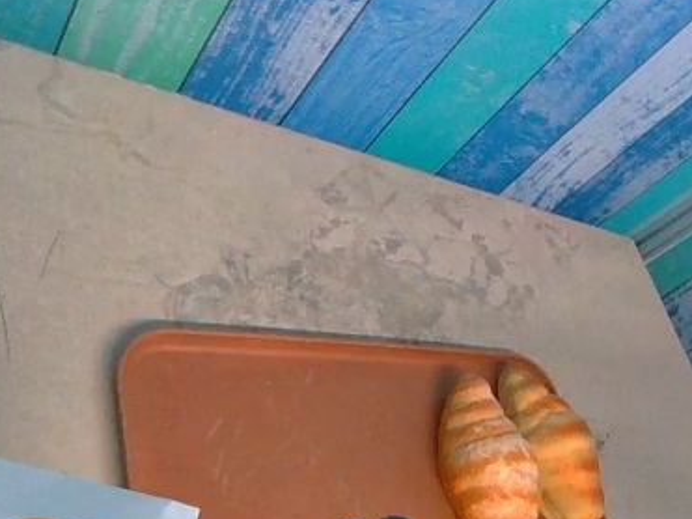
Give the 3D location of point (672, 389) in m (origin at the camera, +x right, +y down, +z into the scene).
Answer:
(0.352, 0.140, 0.765)

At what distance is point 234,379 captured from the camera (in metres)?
0.442

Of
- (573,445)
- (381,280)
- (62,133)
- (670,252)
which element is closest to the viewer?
(62,133)

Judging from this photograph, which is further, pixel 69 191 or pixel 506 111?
pixel 506 111

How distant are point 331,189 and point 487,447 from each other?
0.248m

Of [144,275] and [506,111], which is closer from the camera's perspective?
[144,275]

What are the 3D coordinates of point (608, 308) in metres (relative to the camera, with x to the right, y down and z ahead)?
(0.285, 0.054, 0.778)

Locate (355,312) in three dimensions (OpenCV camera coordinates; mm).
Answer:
(7, 40, 543)

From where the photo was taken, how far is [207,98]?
0.603 meters

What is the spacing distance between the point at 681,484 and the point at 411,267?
13.53 inches

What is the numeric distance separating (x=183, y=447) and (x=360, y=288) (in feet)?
0.684

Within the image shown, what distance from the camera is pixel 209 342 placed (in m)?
0.444

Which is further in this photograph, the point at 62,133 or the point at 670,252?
the point at 670,252

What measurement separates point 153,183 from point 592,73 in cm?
42.5

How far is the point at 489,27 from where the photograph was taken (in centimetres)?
61.2

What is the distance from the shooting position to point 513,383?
0.566 m

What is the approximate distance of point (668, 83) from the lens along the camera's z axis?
721 millimetres

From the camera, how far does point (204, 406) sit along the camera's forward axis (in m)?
0.421

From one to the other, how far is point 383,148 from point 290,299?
9.63 inches

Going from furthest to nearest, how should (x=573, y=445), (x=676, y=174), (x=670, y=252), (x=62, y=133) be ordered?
(x=670, y=252) → (x=676, y=174) → (x=573, y=445) → (x=62, y=133)

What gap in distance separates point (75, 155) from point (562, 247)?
52.1 cm

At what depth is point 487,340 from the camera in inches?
24.36

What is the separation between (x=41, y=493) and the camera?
0.567 feet
